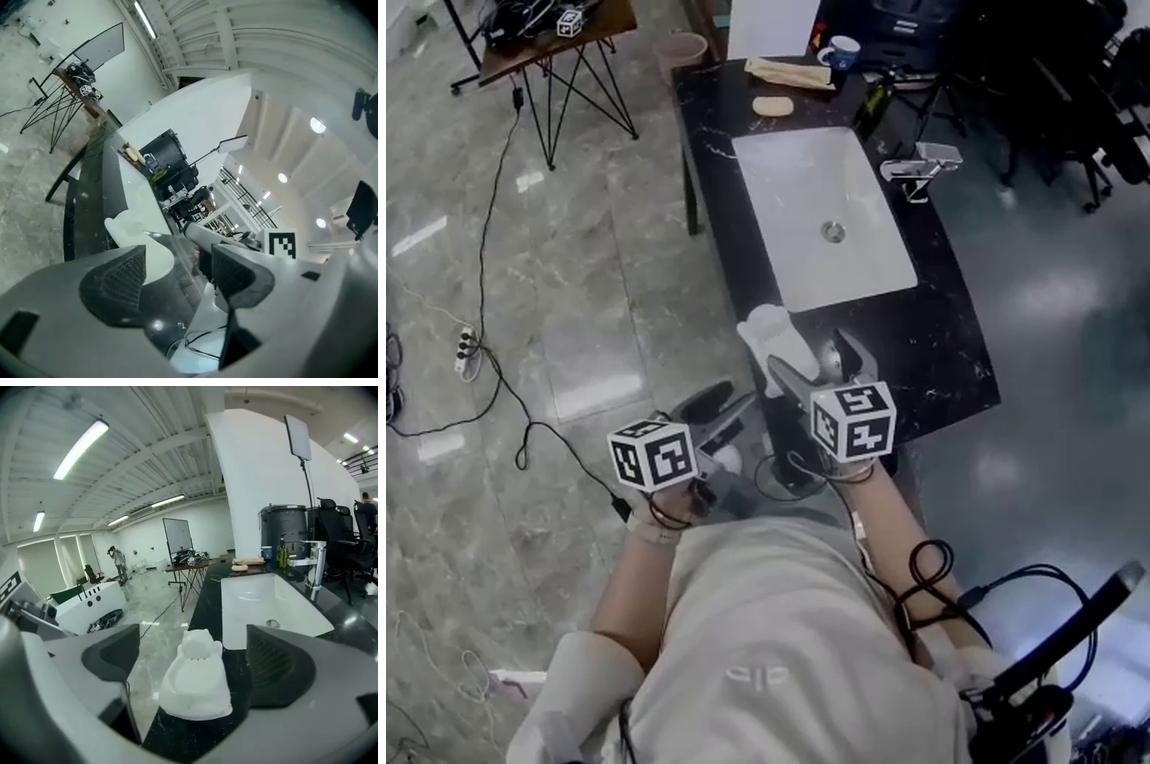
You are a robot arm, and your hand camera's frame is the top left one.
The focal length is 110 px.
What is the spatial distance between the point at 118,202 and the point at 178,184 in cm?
171.1

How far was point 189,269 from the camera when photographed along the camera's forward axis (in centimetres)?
42.5

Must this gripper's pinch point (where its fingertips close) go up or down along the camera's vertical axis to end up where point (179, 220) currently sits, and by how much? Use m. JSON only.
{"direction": "down", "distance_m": 0.691}

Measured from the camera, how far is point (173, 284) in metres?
0.26

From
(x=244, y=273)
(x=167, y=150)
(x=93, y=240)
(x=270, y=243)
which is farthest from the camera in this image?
(x=167, y=150)

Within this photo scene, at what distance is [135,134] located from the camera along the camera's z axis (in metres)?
1.15

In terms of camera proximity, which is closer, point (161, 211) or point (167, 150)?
point (161, 211)

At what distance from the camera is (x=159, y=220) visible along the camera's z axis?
493 millimetres

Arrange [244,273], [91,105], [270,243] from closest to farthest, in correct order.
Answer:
[244,273] → [270,243] → [91,105]

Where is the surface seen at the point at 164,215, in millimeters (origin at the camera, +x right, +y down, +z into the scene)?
(-134, 149, 608)

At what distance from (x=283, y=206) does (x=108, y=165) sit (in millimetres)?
6902

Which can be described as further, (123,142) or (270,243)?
(123,142)

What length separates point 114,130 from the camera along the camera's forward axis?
61.1 cm

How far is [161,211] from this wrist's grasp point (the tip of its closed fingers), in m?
0.54

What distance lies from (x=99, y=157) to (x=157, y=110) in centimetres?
112.6

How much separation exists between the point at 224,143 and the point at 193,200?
1.42 m

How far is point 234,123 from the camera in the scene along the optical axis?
2.67 metres

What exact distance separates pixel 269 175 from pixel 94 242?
271.82 inches

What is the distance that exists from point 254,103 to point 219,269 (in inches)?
251.29

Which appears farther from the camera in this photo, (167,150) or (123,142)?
(167,150)

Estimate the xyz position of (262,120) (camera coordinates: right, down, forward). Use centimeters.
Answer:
(356.6, -326.0, 440.5)

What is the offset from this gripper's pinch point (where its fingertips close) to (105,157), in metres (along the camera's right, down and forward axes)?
(-0.299, -0.175, 0.226)

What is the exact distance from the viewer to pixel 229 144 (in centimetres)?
144.6

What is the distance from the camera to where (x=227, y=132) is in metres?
2.75

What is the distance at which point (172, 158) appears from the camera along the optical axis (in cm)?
170.7

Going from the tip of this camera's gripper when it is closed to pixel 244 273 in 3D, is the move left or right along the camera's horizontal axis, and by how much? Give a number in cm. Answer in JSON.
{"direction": "right", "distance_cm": 3.3}

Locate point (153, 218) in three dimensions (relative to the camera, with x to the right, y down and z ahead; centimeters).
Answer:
(-15.0, 13.0, 45.6)
